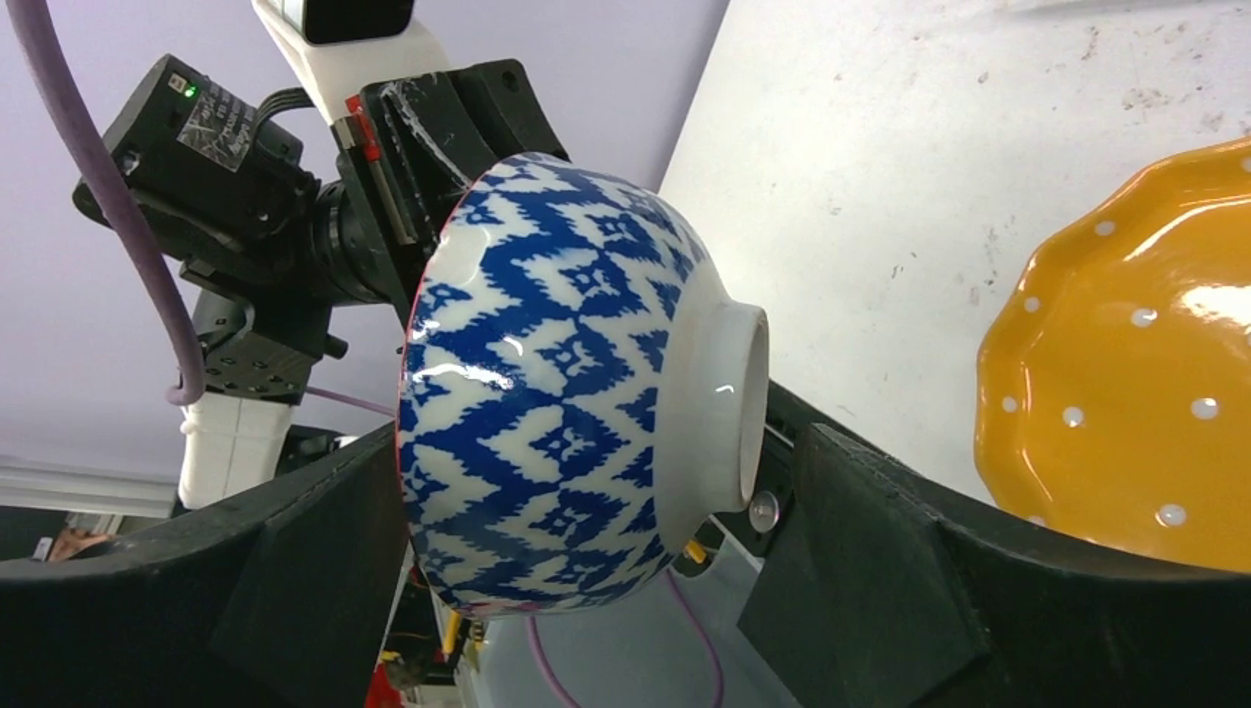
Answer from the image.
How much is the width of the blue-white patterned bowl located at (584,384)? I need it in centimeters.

About 7.6 centimeters

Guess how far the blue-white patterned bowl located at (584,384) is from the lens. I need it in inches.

About 4.6 inches

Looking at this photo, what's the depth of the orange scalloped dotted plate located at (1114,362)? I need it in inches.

About 10.3 inches

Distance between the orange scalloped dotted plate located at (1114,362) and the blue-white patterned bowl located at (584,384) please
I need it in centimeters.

About 25.7 centimeters

